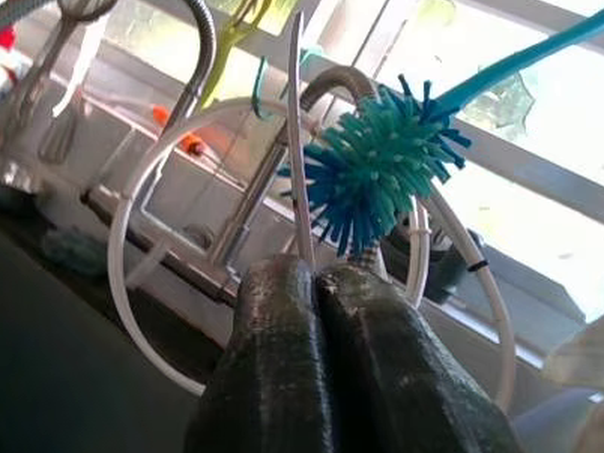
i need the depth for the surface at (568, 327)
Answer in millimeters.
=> I'd say 472 mm.
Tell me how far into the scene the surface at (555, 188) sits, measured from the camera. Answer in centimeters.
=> Roughly 46.1 cm from the viewpoint.
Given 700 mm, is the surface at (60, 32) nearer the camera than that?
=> yes
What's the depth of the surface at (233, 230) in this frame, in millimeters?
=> Close to 473 mm.
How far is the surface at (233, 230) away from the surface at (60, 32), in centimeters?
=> roughly 28.9 cm
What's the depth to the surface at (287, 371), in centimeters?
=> Its depth is about 6.4 cm.
